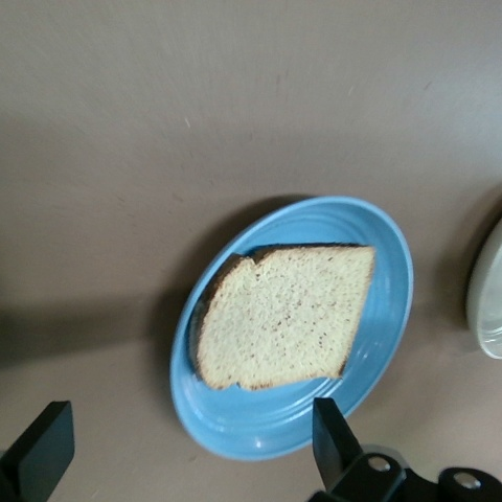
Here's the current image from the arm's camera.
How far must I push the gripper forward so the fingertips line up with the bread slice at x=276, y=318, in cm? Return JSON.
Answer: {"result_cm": 10.3}
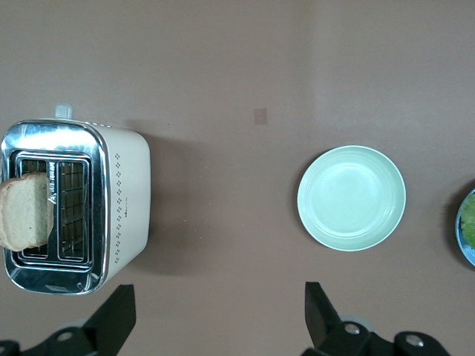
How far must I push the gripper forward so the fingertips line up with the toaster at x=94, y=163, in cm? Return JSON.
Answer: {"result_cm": 22.5}
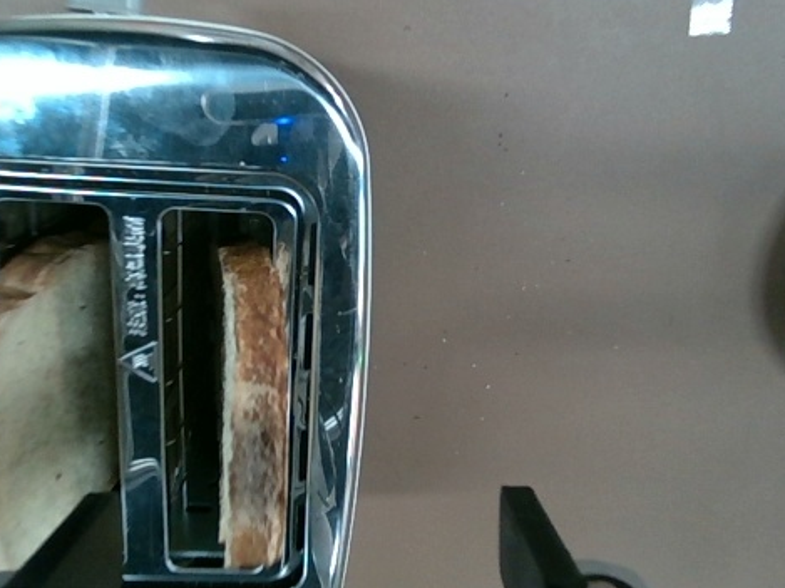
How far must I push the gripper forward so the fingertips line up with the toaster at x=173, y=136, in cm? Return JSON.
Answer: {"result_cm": 4.0}
